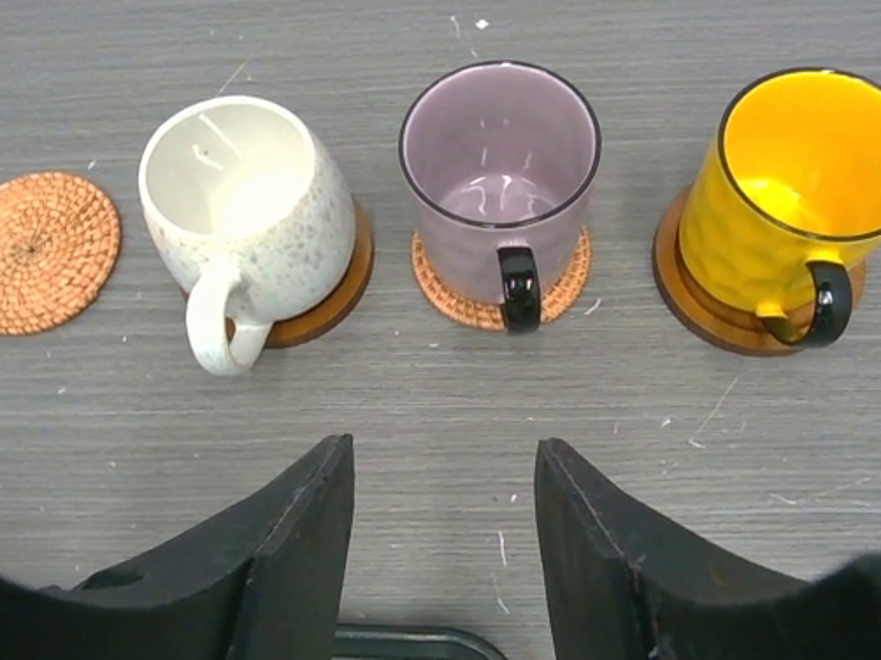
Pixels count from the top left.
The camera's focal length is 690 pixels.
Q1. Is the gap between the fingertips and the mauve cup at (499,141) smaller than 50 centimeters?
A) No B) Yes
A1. B)

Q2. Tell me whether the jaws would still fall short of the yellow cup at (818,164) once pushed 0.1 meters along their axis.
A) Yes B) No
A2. A)

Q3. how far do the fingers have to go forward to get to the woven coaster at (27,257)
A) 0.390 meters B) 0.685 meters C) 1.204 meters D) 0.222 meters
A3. D)

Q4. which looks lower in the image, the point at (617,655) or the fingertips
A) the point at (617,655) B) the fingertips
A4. A)

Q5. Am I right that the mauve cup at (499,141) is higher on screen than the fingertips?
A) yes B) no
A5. A)

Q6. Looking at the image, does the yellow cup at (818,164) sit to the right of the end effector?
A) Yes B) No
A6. A)

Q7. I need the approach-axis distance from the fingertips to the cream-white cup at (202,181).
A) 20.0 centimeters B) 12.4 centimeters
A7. A)

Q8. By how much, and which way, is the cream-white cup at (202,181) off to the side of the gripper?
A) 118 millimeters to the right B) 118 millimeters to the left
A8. B)

